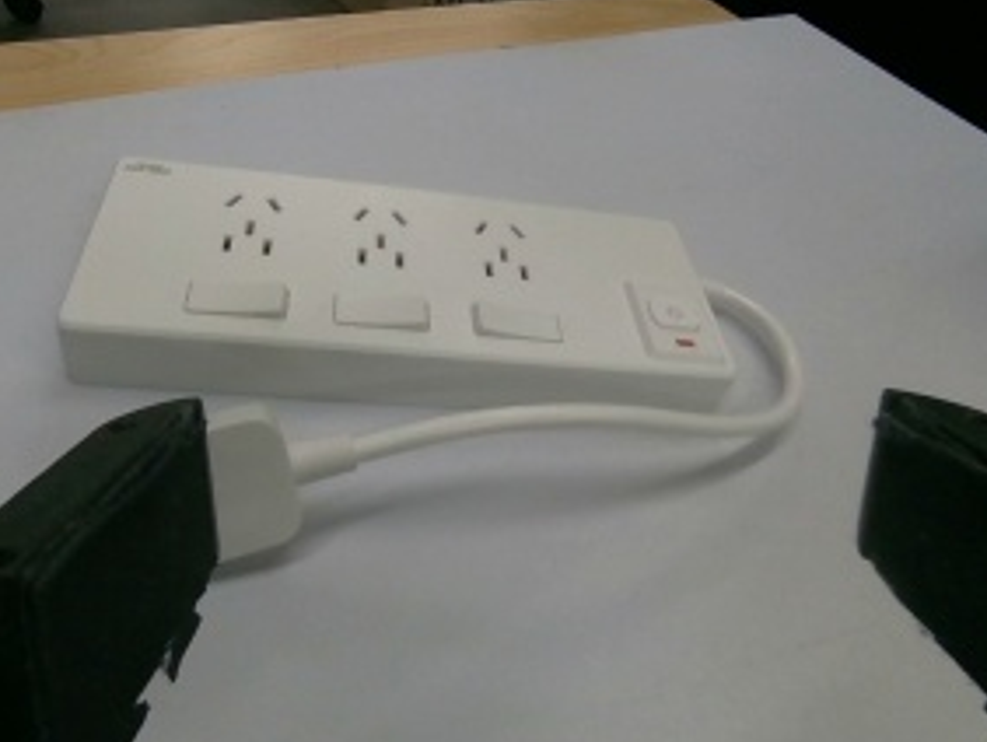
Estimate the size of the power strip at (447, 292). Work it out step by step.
Actual size ≈ 20.9 cm
Edge pixels: (78, 268), (710, 310)
Apparent size = √((710 - 78)² + (310 - 268)²) = 633 px
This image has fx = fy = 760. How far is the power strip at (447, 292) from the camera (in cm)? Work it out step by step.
Depth = focal length × actual size / apparent size = 760 × 20.9 / 633 = 25.1 cm
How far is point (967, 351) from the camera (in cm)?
33.2
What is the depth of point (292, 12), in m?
1.873
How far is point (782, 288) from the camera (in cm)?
33.6
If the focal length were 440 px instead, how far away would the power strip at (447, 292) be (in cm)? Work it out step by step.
Depth = focal length × actual size / apparent size = 440 × 20.9 / 633 = 14.5 cm
